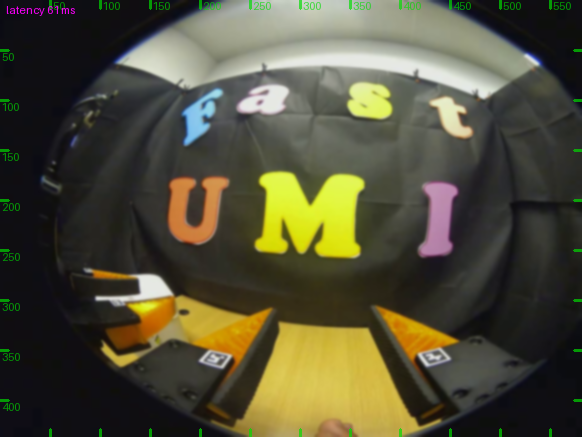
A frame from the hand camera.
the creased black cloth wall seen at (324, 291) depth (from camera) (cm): 64
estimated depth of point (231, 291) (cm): 72
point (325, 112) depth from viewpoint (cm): 70
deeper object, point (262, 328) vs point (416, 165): point (416, 165)
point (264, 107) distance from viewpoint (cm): 75
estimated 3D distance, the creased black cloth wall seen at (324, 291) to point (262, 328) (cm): 58
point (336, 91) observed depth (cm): 69
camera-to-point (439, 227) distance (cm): 53
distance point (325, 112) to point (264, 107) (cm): 28
